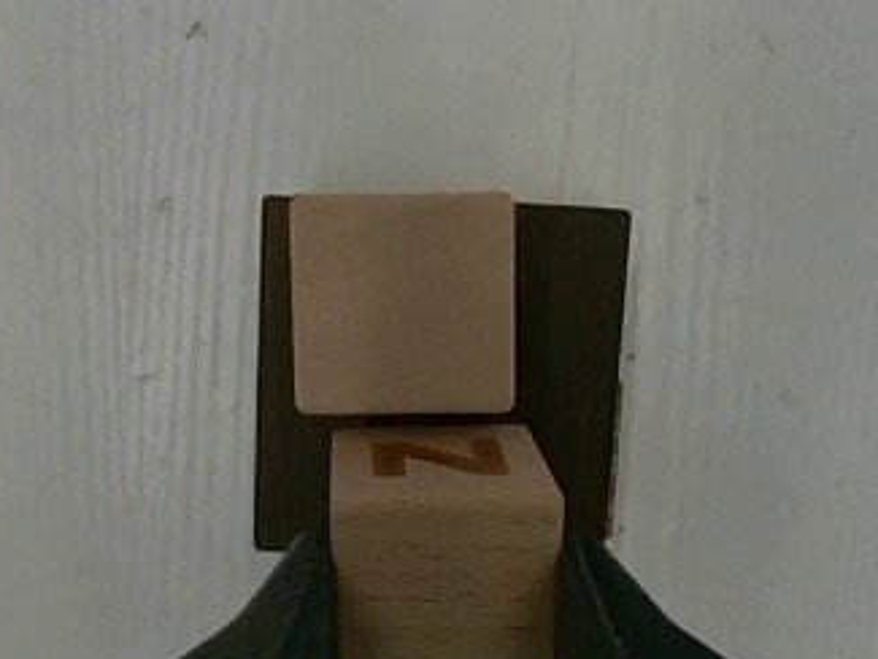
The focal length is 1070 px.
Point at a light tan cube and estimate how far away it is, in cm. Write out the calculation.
Pixel: (398, 301)
Edges: (293, 305), (514, 305)
Span in pixels = 514 - 293 = 221 px
Physical span: about 3.0 cm
Distance from the camera = focal length * physical span / span in pixels = 1070 * 3.0 / 221 = 14.5 cm
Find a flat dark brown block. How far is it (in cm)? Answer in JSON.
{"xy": [579, 349], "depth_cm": 17.3}
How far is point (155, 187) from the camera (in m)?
0.197
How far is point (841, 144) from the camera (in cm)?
19.7
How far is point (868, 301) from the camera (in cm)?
20.1
